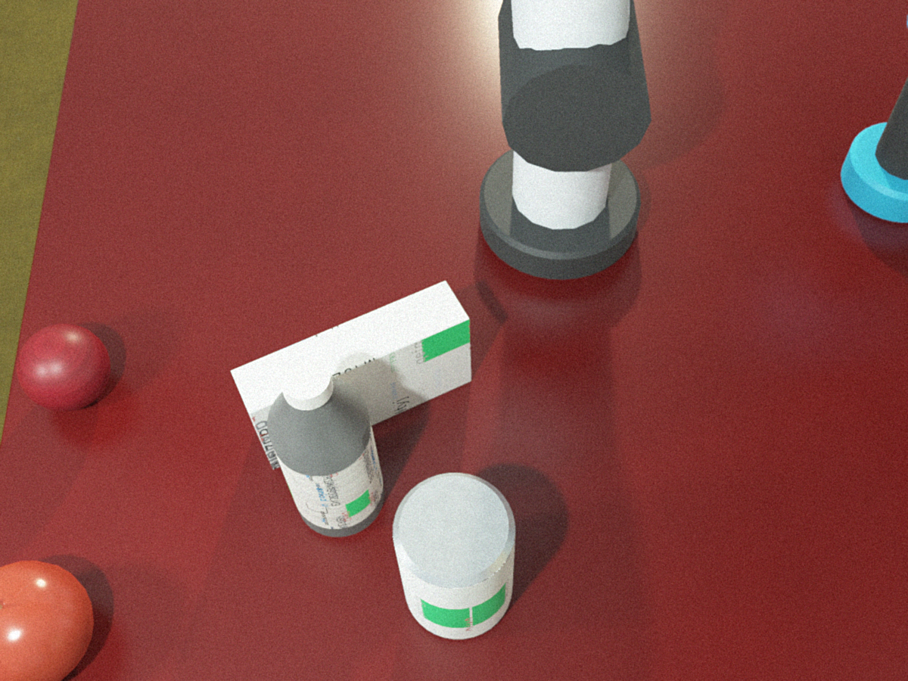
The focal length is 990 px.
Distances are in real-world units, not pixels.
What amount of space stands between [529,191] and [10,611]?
1.561 ft

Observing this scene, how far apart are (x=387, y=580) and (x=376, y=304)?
23.7cm

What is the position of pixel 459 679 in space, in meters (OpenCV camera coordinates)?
(0.004, 0.223, 0.655)

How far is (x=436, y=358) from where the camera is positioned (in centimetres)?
72.7

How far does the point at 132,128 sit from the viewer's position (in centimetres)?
94.3

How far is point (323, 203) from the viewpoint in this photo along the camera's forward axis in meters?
0.885

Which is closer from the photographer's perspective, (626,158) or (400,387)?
(400,387)

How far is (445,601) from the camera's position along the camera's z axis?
0.602 meters

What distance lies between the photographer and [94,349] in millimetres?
746

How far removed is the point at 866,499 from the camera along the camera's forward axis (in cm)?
71.6

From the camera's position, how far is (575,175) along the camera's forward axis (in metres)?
0.762

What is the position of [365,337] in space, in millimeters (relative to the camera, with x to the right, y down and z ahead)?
(-62, -2, 700)

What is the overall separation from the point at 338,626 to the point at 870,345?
0.464 meters

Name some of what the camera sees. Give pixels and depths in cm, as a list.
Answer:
- box (375, 358): 69.0 cm
- bottle (326, 449): 61.0 cm

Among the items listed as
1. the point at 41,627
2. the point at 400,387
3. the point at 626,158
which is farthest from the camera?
the point at 626,158

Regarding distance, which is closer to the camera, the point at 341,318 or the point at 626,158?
the point at 341,318

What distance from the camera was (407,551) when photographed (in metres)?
0.589

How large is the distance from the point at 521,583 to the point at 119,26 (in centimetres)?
71.2
